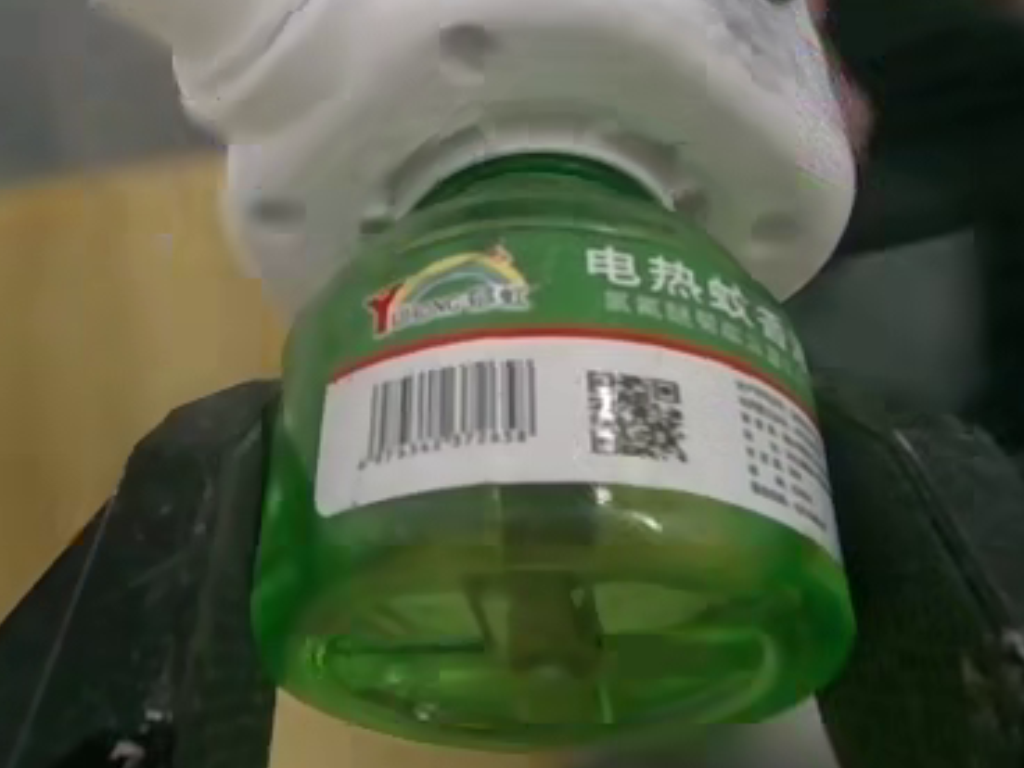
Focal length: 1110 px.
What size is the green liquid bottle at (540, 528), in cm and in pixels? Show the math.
Real size ≈ 4.7 cm
Endpoints: (492, 163), (570, 745)
Size in the image = √((570 - 492)² + (745 - 163)²) = 587 px
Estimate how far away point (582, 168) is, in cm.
9.3
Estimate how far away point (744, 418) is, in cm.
6.8
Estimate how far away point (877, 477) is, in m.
0.07
